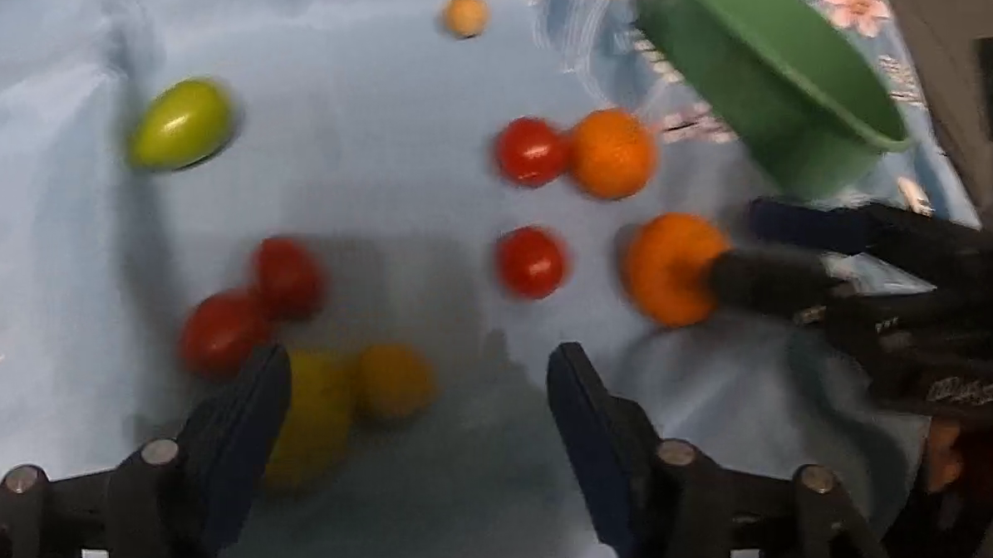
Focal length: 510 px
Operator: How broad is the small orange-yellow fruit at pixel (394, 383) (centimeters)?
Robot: 2.4 centimeters
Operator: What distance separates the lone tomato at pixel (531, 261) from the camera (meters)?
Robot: The depth is 0.181 meters.
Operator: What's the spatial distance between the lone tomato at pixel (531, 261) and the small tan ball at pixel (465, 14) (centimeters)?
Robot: ~16.6 centimeters
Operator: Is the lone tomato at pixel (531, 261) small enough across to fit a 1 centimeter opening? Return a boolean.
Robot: False
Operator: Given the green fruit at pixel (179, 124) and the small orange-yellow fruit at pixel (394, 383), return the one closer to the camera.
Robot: The small orange-yellow fruit, I think.
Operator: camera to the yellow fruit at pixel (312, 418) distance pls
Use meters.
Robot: About 0.128 meters.
